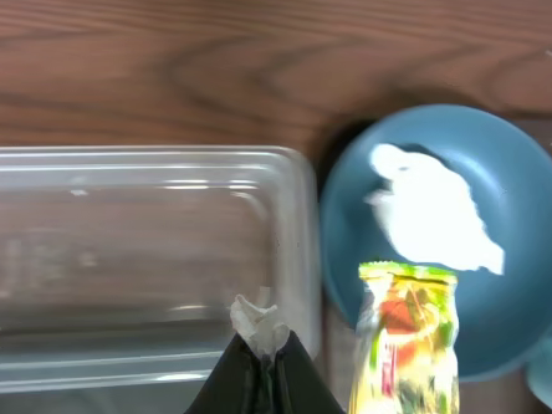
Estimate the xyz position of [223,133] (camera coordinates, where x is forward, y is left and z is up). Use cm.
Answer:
(34.0, 4.5, 6.2)

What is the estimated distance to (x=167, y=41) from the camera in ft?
1.12

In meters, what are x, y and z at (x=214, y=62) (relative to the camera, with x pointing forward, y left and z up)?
(0.345, 0.053, 0.124)

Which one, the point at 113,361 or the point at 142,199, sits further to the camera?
the point at 142,199

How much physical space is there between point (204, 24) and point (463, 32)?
236 mm

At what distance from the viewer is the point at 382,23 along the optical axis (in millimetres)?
367

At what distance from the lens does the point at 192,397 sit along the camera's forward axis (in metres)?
0.32

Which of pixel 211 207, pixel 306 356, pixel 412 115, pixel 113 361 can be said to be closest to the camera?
pixel 306 356

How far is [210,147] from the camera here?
1.108ft

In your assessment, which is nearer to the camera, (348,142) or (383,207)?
(383,207)

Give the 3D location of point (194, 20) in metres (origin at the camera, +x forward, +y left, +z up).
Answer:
(0.347, 0.071, 0.161)

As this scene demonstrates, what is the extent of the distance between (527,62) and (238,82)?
0.27 metres

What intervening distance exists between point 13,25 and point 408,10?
1.131 feet

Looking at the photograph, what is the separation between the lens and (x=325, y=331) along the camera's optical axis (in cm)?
33.2

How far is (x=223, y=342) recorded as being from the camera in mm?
321

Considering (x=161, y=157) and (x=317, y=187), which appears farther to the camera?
(x=317, y=187)

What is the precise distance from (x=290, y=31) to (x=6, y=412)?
0.38 meters

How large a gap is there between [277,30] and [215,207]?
165 millimetres

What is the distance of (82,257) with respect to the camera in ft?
1.04

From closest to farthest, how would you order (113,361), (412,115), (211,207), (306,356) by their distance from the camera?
1. (306,356)
2. (113,361)
3. (412,115)
4. (211,207)

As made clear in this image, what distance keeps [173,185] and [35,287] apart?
13.4cm

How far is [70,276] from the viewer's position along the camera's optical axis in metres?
0.31

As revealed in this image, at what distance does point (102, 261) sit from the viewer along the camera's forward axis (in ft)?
1.04
